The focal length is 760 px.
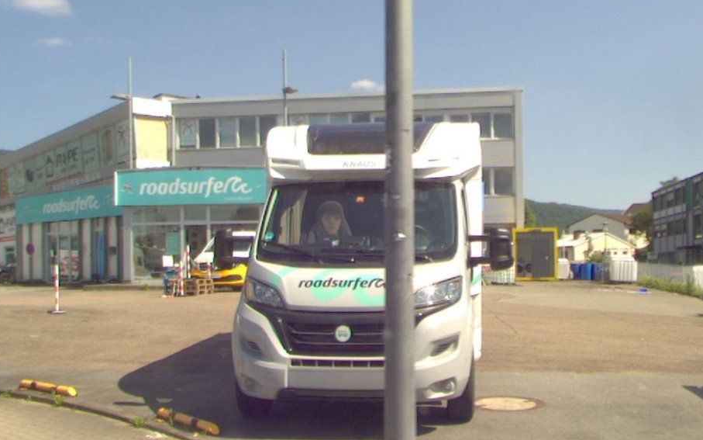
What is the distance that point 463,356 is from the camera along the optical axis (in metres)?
5.91

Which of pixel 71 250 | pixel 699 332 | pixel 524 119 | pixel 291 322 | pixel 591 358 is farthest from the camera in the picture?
pixel 524 119

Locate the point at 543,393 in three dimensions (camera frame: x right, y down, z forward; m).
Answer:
(1.95, 1.68, 7.58)

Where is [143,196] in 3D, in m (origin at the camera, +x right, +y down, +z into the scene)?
(-8.29, -0.89, 30.62)

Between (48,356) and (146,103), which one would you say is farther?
(146,103)

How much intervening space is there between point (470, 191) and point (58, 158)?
186 feet

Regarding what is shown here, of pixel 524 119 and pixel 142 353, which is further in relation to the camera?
pixel 524 119

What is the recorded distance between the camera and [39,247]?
3752 centimetres

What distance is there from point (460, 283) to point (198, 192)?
82.4 feet

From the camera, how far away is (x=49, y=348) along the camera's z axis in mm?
11381

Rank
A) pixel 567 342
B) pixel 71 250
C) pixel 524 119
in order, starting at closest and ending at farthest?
pixel 567 342
pixel 71 250
pixel 524 119

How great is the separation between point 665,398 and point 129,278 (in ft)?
86.2

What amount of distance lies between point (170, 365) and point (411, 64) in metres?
6.98

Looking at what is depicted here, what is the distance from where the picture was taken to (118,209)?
33.4m

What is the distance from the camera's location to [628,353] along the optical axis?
10704 millimetres

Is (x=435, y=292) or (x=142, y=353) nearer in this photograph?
(x=435, y=292)

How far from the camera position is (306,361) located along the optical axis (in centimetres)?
588

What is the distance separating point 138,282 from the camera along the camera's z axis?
30.6 metres

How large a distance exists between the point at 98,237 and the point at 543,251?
23.4 metres

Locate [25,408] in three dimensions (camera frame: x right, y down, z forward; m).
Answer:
(-3.22, 1.79, 7.48)

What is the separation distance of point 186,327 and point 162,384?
5300 millimetres

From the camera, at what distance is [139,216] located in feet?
106

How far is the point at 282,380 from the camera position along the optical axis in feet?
18.9
